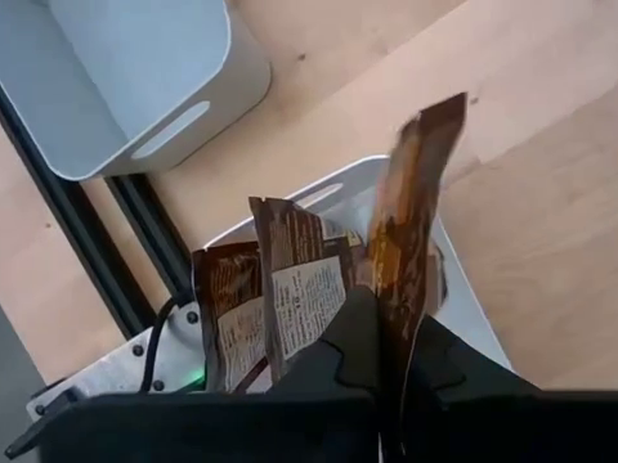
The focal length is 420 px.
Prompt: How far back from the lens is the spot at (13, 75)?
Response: 10.2 inches

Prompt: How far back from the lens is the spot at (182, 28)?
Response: 12.0 inches

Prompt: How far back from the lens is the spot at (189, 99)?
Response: 8.8 inches

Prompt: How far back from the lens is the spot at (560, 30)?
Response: 9.5 inches

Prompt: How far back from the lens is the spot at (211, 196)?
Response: 12.3 inches

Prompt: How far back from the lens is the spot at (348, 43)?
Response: 10.8 inches

